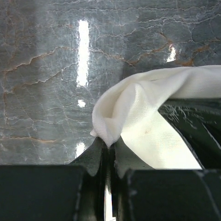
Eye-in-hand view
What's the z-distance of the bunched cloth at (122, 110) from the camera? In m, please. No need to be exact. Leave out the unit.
0.14

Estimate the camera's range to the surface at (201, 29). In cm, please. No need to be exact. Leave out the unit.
15

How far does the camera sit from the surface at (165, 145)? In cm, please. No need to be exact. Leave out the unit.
19

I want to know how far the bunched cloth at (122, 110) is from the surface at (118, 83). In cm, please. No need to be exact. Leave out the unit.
2

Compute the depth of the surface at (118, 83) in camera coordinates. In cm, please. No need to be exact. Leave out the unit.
15

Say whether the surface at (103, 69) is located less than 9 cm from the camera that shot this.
No

